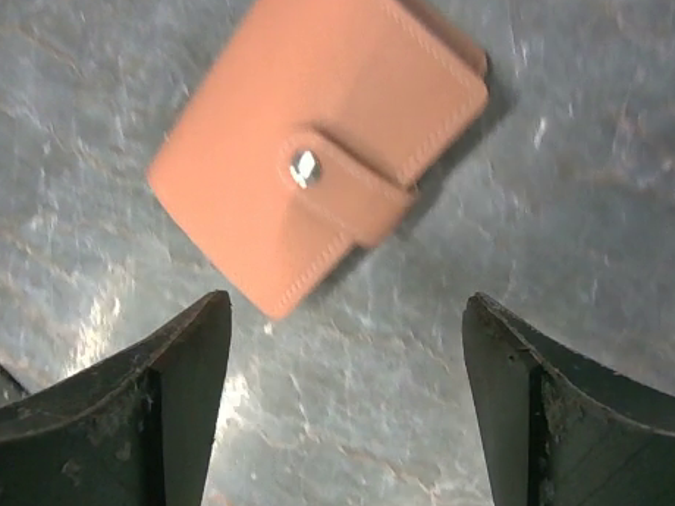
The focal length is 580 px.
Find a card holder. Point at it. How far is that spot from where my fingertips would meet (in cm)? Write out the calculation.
Where the fingertips would meet: at (344, 306), depth ≈ 14.9 cm
Card holder: at (344, 85), depth ≈ 16.3 cm
Forward = object depth - fingertip depth = 16.3 - 14.9 = 1.4 cm
Right of the fingertips ≈ 0.0 cm
Down from the fingertips ≈ -6.1 cm
Straight-line distance = √(forward² + right² + down²) = √(1.4² + 0.0² + (-6.1)²) = 6.3 cm
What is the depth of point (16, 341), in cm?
28.4
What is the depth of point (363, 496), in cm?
21.7
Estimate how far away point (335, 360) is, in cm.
21.0
